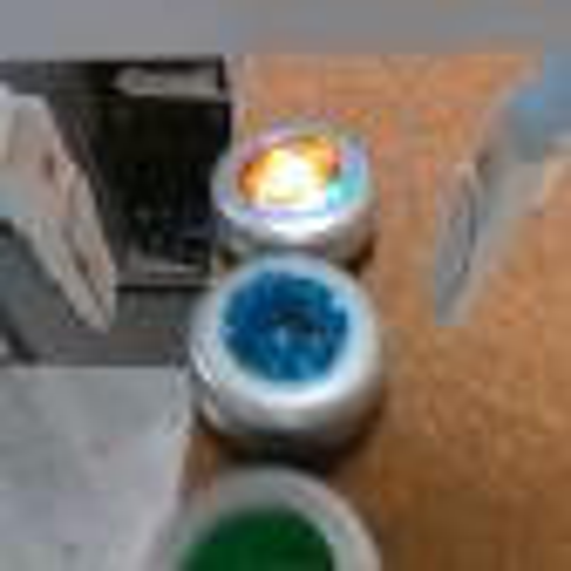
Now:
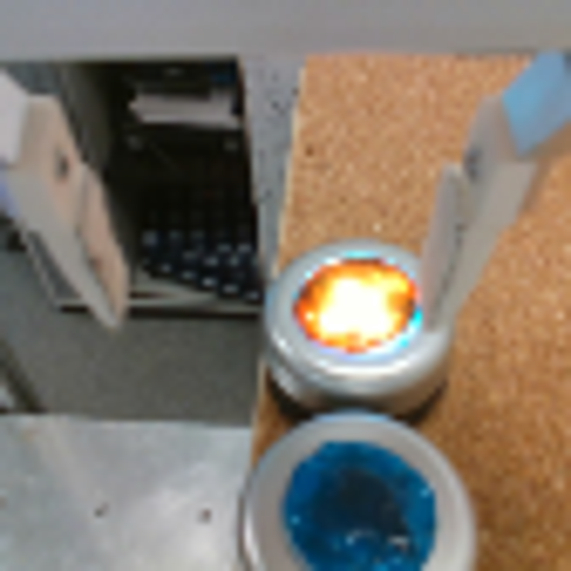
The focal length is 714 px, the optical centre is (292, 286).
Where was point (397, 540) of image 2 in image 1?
[315, 342]
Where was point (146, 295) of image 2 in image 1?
[137, 274]
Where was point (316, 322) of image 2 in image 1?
[255, 188]
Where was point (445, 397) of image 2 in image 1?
[373, 258]
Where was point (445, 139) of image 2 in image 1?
[385, 53]
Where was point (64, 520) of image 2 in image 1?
[60, 457]
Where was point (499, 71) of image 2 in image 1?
out of view
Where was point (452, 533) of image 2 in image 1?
[362, 337]
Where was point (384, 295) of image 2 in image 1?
[314, 164]
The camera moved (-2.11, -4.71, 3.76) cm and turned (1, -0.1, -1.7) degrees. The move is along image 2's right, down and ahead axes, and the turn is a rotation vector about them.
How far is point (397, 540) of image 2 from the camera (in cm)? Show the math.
In image 1: (315, 342)
Lens distortion: small
Corrected for the turn = (315, 342) rotated by (-1, 0.1, 1.7) degrees = (314, 355)
Disparity in y = 355 − 540 = -185 px
Pixels from centre = 355 − 286 = 69 px
Depth = (focal length × move down − pixels from centre × move ahead) ÷ disparity = (714 × (-4.71) − 69 × 3.76) ÷ (-185) = (-3362.94 − 259.44) ÷ (-185) = -3622.38 ÷ (-185) = 19.6 cm
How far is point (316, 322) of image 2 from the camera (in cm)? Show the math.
In image 1: (255, 188)
Lens distortion: small
Corrected for the turn = (255, 188) rotated by (-1, 0.1, 1.7) degrees = (259, 200)
Disparity in y = 200 − 322 = -122 px
Pixels from centre = 200 − 286 = -86 px
Depth = (focal length × move down − pixels from centre × move ahead) ÷ disparity = (714 × (-4.71) − (-86) × 3.76) ÷ (-122) = (-3362.94 − (-323.36)) ÷ (-122) = -3039.58 ÷ (-122) = 24.9 cm
